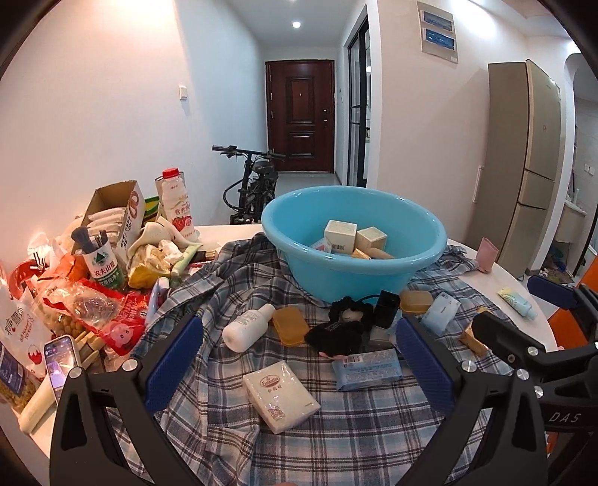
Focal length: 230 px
Is a milk bottle visible? Reply YES or NO.
YES
Find a white packet and give the pixel. (Use "unknown" if it's out of view.)
(280, 396)
At which pixel can you see a white bottle, and how far away, in metres? (Use "unknown" if it's out of view.)
(246, 328), 0.27 m
What's the length of the vector from the point at (425, 344) to the point at (417, 418)? No need to be exact.
0.20 m
Guess how far the point at (479, 260) is from the lens. No need to be exact.
0.41 m
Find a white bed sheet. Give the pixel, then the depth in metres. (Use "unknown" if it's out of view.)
unknown
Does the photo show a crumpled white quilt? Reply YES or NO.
NO
